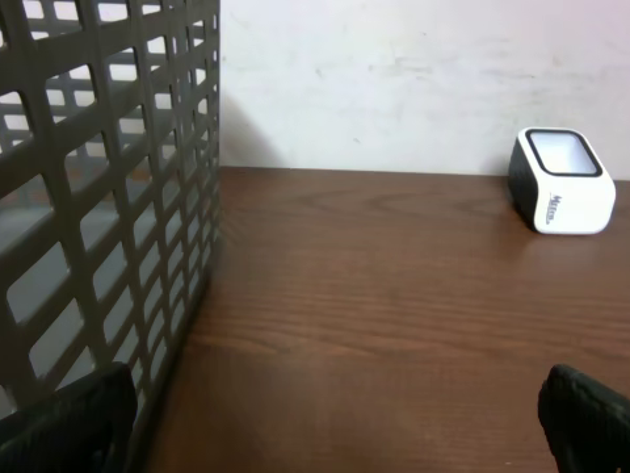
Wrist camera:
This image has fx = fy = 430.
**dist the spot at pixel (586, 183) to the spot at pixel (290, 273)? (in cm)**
about 31.4 cm

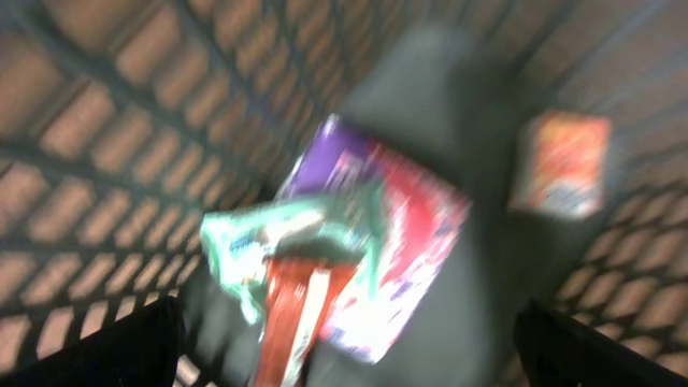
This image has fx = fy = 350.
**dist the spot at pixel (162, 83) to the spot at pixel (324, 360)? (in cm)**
about 23.1 cm

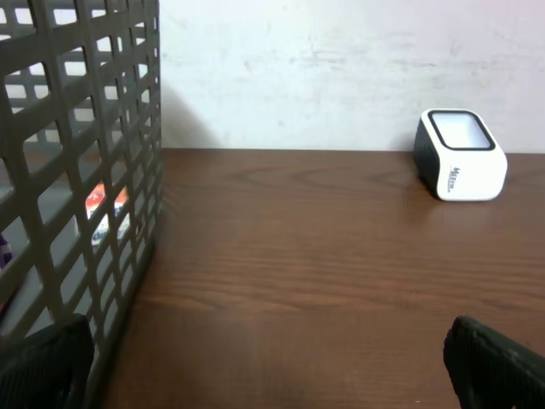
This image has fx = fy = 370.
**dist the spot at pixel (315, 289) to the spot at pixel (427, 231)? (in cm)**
about 16.6 cm

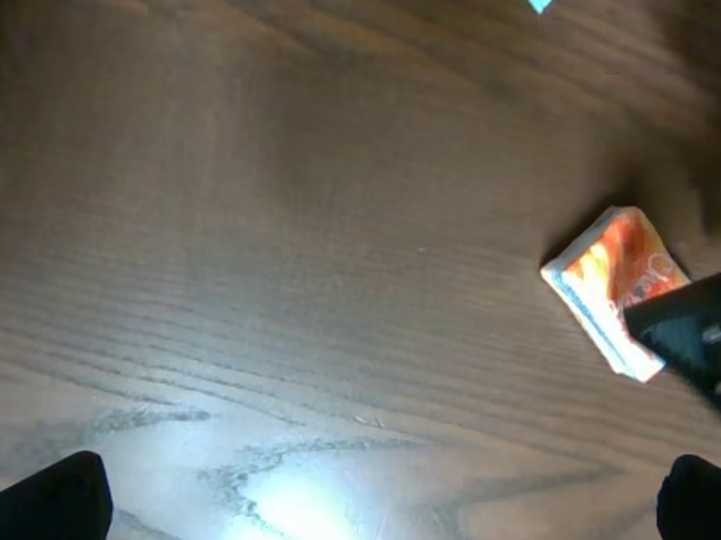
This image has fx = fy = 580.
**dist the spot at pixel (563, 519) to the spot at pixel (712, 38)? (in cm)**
about 27.5 cm

